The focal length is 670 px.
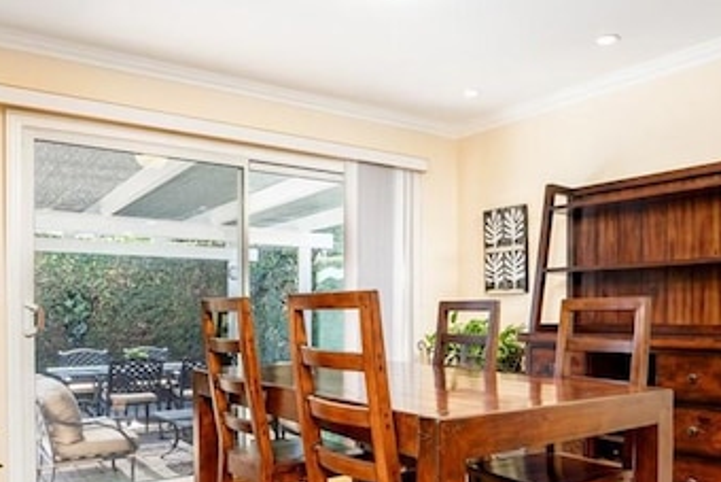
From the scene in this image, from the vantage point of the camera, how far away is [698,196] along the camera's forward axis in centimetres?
340

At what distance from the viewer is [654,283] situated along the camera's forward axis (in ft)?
11.6

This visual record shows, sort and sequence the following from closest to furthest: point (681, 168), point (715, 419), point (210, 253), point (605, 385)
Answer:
point (605, 385) < point (715, 419) < point (681, 168) < point (210, 253)

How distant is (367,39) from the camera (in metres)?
3.56

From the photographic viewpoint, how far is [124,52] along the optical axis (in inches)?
150

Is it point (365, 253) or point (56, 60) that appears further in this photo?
point (365, 253)

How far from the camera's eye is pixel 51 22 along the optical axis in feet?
11.3

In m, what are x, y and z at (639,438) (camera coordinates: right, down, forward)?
(0.91, 0.64, 2.05)

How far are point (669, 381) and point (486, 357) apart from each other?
0.96m

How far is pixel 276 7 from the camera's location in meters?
3.22

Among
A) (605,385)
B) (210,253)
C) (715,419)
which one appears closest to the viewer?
(605,385)

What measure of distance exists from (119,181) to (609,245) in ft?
9.09

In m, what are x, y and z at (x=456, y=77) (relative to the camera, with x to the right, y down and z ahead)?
(0.59, -0.95, 4.08)

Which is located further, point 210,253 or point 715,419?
point 210,253

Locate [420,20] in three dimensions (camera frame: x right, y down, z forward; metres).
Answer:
(0.30, -1.03, 3.31)

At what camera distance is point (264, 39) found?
3.59m

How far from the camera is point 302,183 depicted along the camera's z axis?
15.1ft

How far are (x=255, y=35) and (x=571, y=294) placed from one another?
2238mm

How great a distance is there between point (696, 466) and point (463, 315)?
2159mm

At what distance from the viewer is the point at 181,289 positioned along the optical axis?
394cm

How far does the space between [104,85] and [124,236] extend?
0.79m

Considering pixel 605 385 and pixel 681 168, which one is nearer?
pixel 605 385

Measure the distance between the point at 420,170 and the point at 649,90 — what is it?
168 centimetres
